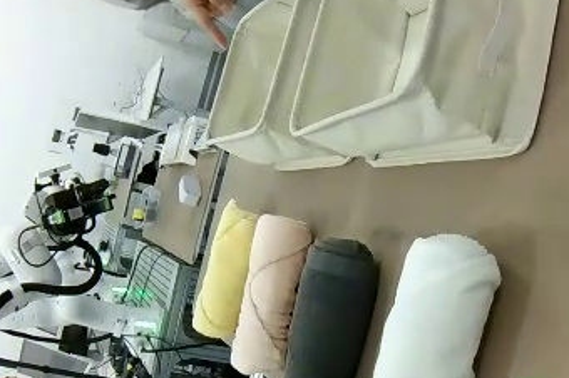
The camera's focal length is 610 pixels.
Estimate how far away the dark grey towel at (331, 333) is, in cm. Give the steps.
Real span ≈ 8.2 cm
Opposite edges: (292, 325), (366, 341)
Apparent span = √((366 − 292)² + (341 − 325)²) = 76 px
Depth = focal length × real span / apparent span = 610 × 8.2 / 76 = 65.8 cm
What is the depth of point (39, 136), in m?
4.588
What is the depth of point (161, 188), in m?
2.705
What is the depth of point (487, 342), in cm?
50.6
